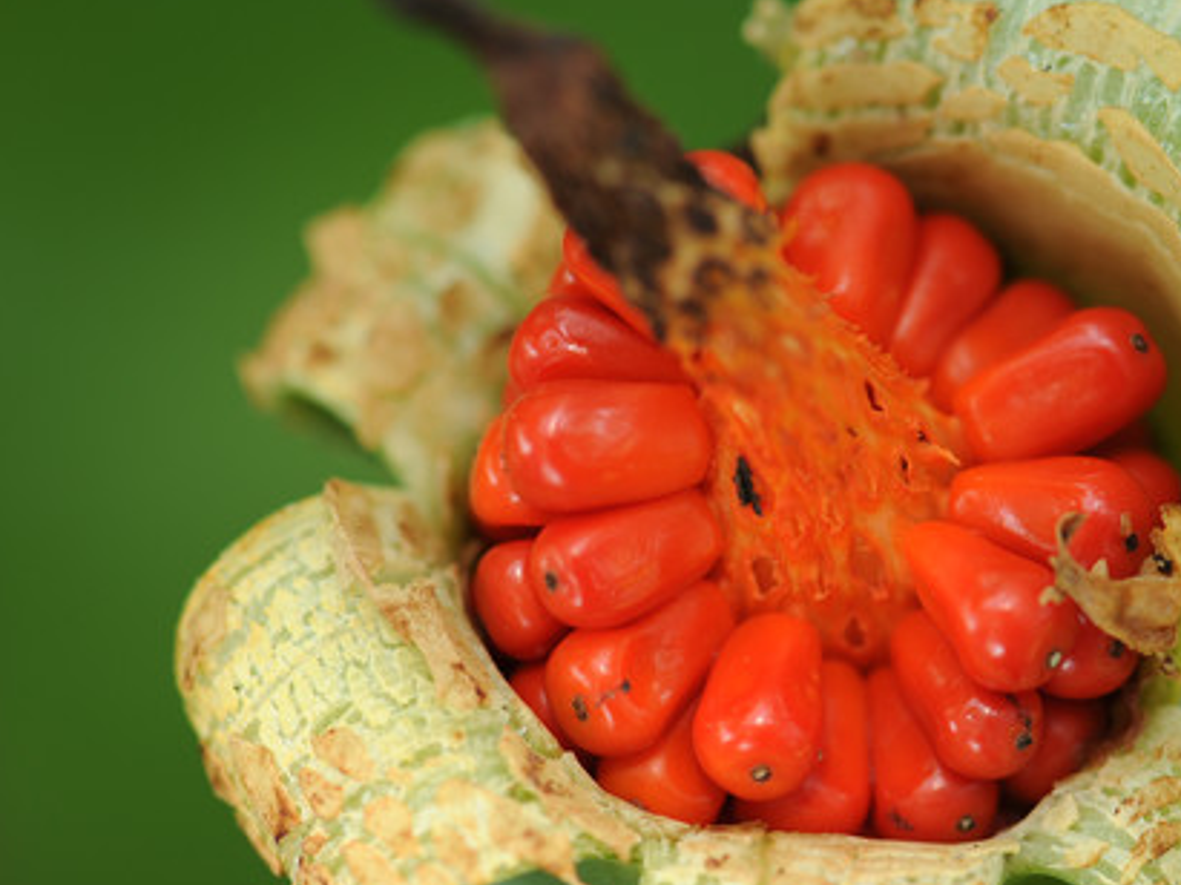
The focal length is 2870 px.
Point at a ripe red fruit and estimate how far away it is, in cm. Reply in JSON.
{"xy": [1053, 501], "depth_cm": 13.5}
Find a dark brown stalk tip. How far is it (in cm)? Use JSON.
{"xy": [527, 64], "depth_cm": 11.8}
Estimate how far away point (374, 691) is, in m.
0.135
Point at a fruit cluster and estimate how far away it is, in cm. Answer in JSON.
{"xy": [923, 578], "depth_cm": 13.6}
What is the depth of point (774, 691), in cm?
13.3
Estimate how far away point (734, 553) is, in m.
0.140
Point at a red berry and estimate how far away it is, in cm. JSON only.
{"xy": [1064, 389], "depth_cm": 13.8}
